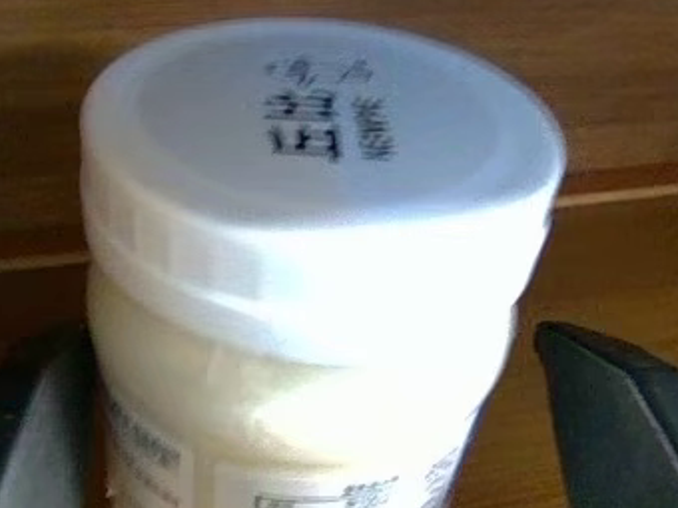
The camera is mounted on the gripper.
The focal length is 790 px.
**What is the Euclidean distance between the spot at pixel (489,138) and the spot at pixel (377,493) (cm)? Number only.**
4.3

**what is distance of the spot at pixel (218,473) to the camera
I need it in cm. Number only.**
8.7

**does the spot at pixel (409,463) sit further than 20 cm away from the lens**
nope

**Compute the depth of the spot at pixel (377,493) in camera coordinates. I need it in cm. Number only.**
9.2

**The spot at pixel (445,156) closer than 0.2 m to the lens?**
yep

